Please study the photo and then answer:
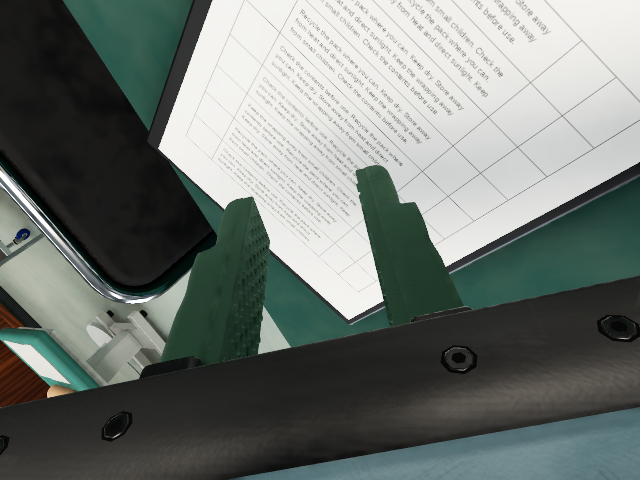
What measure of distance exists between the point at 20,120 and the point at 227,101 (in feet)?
0.848

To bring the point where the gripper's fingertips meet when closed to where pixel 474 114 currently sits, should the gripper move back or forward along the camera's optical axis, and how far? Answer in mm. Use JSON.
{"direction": "forward", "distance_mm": 59}

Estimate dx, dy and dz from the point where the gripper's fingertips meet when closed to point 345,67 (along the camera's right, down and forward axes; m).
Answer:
(0.017, -0.080, 0.076)

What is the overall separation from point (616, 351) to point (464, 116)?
0.593ft

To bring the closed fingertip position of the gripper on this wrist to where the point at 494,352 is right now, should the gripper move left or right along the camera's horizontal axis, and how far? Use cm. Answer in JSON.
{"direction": "right", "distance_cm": 2.7}

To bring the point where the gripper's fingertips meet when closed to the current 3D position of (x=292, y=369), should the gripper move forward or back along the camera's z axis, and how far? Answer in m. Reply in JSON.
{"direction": "back", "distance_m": 0.088}

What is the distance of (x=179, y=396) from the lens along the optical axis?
2.57 inches

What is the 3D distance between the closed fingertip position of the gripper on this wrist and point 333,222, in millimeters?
151

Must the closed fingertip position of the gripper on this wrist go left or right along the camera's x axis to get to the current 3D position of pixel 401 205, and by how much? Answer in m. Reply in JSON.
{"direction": "right", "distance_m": 0.026}

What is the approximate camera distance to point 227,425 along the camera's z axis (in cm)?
5.9

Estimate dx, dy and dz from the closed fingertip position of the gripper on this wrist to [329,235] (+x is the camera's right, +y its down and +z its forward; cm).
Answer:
(1.0, 0.8, 16.1)

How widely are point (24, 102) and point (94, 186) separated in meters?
0.097

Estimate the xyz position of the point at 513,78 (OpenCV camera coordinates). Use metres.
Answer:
(0.087, -0.072, 0.193)

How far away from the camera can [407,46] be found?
8.14 inches

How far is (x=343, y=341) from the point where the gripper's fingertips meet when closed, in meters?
0.091

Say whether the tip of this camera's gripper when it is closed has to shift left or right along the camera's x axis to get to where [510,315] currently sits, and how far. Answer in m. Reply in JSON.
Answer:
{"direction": "right", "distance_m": 0.031}

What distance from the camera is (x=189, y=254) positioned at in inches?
20.61

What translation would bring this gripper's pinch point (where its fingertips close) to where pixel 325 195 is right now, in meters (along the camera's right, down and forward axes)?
(0.007, -0.018, 0.139)

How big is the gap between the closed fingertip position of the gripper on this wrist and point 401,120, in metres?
0.106

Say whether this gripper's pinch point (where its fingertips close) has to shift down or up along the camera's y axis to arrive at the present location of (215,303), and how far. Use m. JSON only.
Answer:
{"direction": "down", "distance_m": 0.027}
